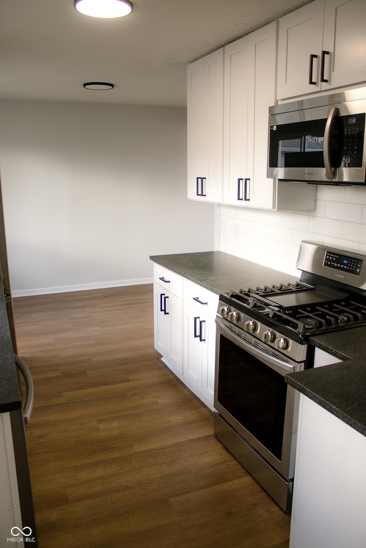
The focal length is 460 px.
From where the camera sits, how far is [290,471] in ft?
6.79

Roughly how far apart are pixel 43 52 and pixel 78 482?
279 centimetres

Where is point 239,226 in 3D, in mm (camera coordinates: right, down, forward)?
(437, -366, 3570)

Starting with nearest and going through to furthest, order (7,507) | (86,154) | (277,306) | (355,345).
(7,507) < (355,345) < (277,306) < (86,154)

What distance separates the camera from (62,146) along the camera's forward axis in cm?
574

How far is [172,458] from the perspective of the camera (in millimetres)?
2564

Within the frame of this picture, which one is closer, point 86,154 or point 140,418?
point 140,418

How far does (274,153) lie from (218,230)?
1.35 metres

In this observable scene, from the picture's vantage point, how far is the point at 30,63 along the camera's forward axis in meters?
3.53

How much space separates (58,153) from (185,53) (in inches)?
116

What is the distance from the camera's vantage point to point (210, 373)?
290cm

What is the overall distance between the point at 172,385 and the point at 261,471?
4.09 feet

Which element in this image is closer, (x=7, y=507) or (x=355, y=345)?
(x=7, y=507)

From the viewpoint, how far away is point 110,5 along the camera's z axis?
7.35ft

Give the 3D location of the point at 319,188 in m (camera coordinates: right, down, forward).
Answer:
(0.80, -0.50, 2.70)

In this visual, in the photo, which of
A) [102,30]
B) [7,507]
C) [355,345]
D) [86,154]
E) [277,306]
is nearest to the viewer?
[7,507]

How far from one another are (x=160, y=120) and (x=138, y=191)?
0.99 metres

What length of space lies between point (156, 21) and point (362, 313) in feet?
6.21

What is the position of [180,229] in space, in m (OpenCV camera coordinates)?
(-0.04, -0.64, 6.61)

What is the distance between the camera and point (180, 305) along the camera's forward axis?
328 cm

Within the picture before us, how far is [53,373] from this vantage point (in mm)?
3670

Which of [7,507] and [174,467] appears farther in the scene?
[174,467]

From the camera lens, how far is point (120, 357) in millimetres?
3977
